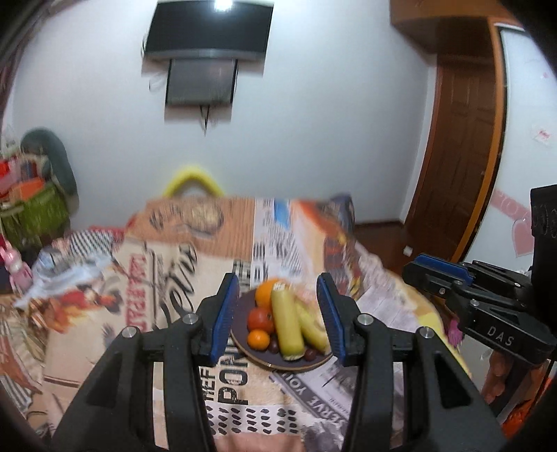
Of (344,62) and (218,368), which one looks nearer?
(218,368)

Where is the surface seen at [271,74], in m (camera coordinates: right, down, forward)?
(-0.049, -0.944, 1.110)

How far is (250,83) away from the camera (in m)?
1.10

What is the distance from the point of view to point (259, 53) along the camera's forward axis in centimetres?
96.6

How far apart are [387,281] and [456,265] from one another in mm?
381

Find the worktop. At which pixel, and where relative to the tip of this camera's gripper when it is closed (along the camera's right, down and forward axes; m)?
(139, 313), offset (-0.244, 0.122, 0.163)

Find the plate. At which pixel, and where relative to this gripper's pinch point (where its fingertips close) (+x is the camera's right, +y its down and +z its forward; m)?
(265, 362), offset (-0.019, 0.161, 0.127)

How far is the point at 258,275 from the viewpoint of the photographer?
1.530ft

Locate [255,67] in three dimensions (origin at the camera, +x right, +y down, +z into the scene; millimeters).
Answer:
(-147, -965, 1058)

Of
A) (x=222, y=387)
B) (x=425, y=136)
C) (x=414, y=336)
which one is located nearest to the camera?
(x=414, y=336)

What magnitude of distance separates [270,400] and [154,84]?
4.785ft

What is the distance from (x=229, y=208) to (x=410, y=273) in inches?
23.30

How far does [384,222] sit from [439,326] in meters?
1.92

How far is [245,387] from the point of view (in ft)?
0.77

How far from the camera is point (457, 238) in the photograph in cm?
146.5

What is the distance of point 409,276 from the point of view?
141 millimetres

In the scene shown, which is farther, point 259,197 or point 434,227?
point 434,227

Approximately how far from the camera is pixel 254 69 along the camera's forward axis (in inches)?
41.92

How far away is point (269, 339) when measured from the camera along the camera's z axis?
11.44 inches
